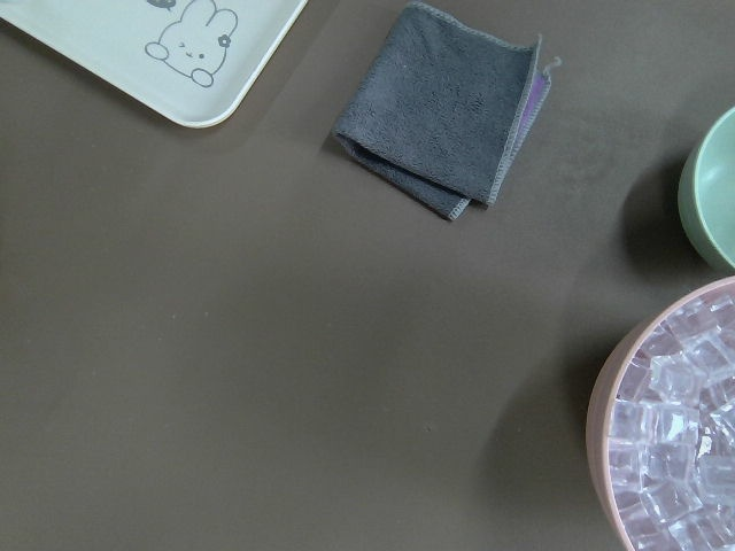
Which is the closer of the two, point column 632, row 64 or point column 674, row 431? point column 674, row 431
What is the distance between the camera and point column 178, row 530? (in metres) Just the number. 0.364
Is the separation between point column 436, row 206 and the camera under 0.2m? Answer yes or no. No.
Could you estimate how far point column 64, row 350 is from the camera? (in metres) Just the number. 0.378
